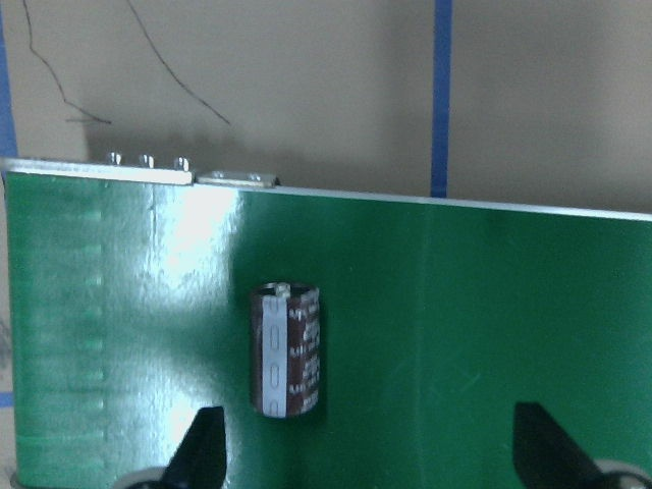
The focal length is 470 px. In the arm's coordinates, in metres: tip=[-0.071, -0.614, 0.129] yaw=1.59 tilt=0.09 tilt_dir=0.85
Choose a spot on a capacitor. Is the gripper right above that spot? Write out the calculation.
Capacitor: at (283, 351)
Where the gripper would land: (346, 348)
Error right in the image ≈ -0.029 m
Error up in the image ≈ 0.006 m
Image right, in the arm's axes = (cos(yaw), sin(yaw)) = (cos(1.59), sin(1.59)) = (-0.019, 1.000)
Image up, in the arm's axes = (-sin(yaw), cos(yaw)) = (-1.000, -0.019)
Move = error right * image right + error up * image up = -0.029 * (-0.019, 1.000) + 0.006 * (-1.000, -0.019) = (-0.005, -0.029) m
Target = tip + move = (-0.071, -0.614) + (-0.005, -0.029) = (-0.076, -0.643) m
Distance to move = sqrt((-0.005)^2 + (-0.029)^2) = 0.029 m
Lined up (within 0.02 m)? 0.029 >= 0.02, so no
